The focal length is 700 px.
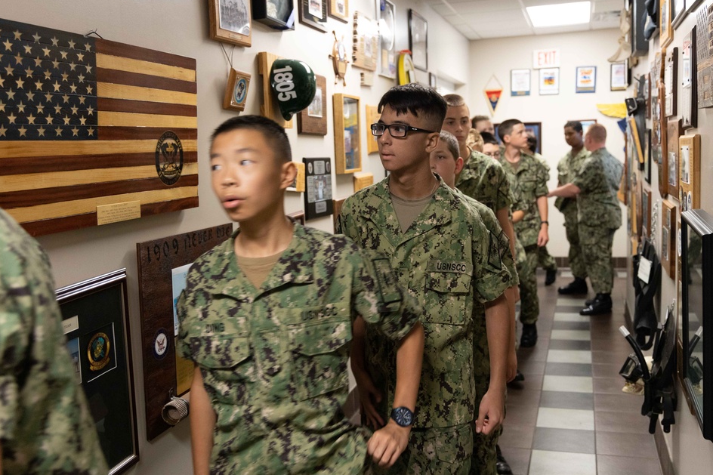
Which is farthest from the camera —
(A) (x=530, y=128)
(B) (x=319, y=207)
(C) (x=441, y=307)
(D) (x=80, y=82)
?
(A) (x=530, y=128)

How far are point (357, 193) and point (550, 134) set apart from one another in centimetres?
719

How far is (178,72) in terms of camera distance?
216cm

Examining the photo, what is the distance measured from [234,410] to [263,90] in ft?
5.76

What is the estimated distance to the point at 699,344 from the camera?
1.81 meters

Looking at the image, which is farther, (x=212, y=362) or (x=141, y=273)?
(x=141, y=273)

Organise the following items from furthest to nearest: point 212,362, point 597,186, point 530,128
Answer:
point 530,128
point 597,186
point 212,362

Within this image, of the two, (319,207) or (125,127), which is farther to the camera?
(319,207)

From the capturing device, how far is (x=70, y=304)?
5.70 feet

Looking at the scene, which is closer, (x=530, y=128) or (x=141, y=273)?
(x=141, y=273)

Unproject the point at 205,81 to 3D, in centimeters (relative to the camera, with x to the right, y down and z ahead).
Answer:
(-52, -54, 242)

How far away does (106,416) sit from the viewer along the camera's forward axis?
6.21 ft

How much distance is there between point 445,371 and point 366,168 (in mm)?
2464

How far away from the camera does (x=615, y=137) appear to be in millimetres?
8583

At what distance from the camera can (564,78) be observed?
8.75 meters

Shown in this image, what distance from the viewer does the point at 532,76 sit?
8880mm

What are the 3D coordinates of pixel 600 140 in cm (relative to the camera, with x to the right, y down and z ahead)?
(228, -91, 653)

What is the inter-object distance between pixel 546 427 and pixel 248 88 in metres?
2.39

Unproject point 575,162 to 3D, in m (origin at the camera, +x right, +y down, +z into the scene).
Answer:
(2.16, -0.74, 6.88)

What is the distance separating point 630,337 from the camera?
2.62 meters

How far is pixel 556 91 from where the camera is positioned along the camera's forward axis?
8.79m

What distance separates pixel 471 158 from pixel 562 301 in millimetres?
3928

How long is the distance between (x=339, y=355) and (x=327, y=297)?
121mm
